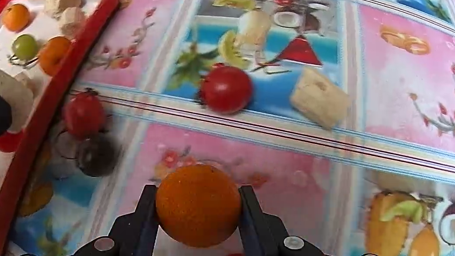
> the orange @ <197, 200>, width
Roughly 0.034 m.
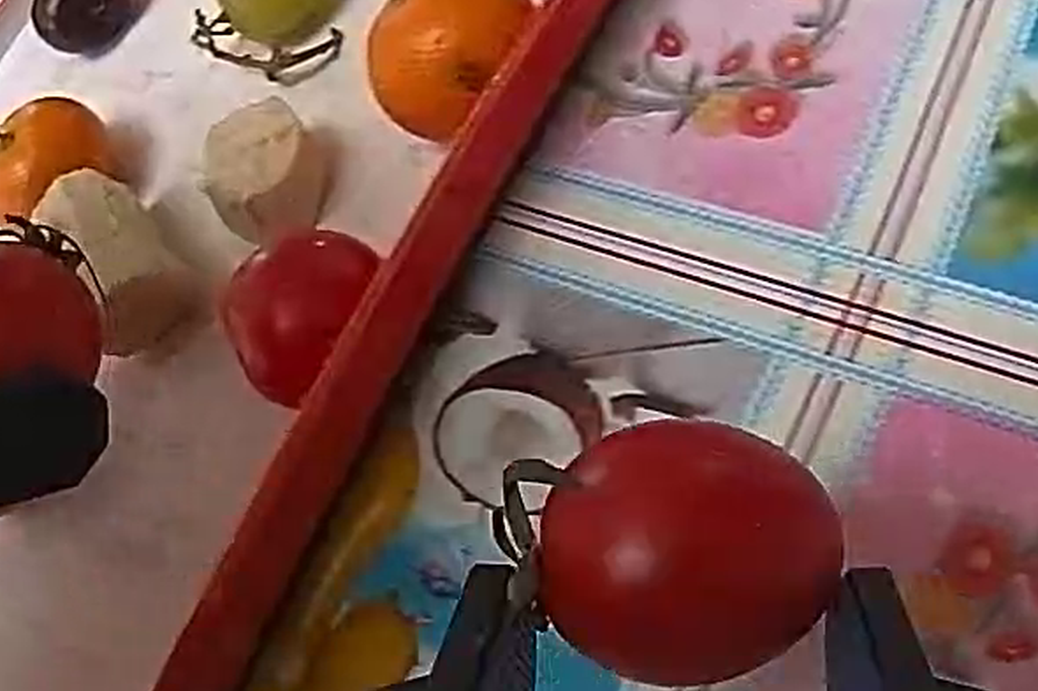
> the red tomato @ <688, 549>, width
Roughly 0.032 m.
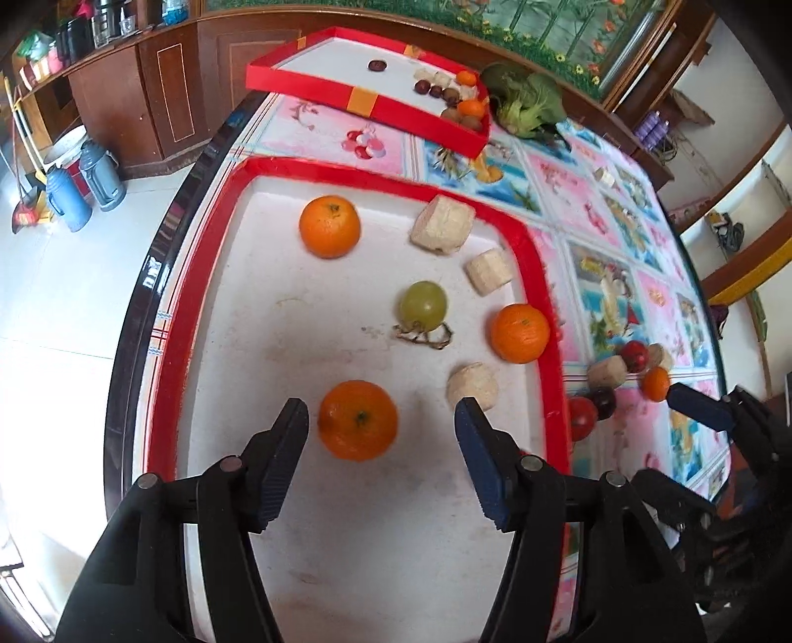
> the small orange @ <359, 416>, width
Roughly 0.034 m.
